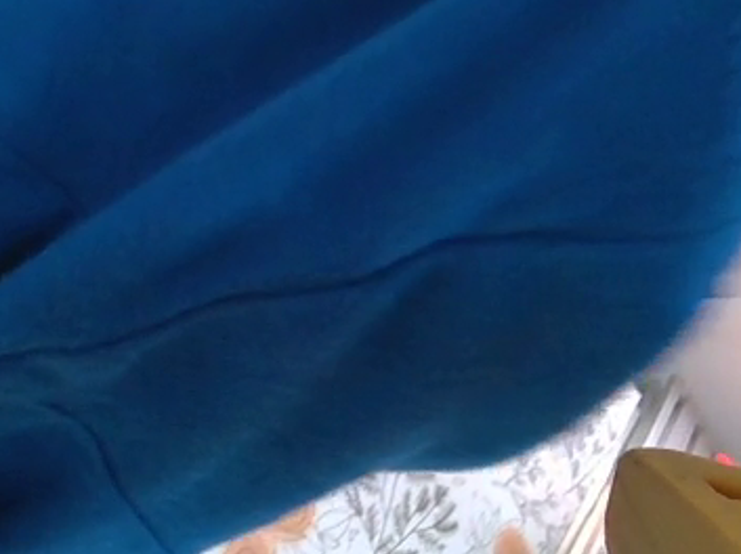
To face the blue cloth at 194,221 head-on, the hand should translate 1 centimeter to the left and 3 centimeters up.
The approach depth from the fingertips to the blue cloth at 194,221 is about 1 centimeter.
